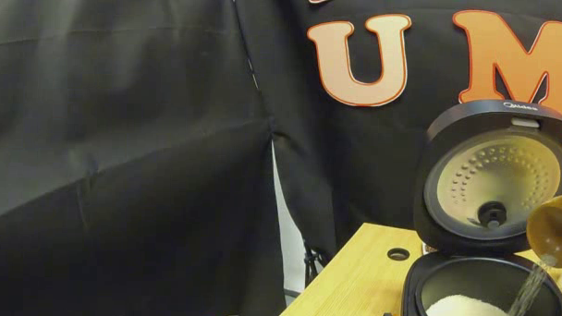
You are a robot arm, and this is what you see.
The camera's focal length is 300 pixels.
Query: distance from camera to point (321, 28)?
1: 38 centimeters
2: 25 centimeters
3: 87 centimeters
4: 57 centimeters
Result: 3
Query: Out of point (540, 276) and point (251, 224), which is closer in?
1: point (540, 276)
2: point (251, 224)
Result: 1
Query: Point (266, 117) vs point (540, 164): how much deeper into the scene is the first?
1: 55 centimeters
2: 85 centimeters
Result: 2
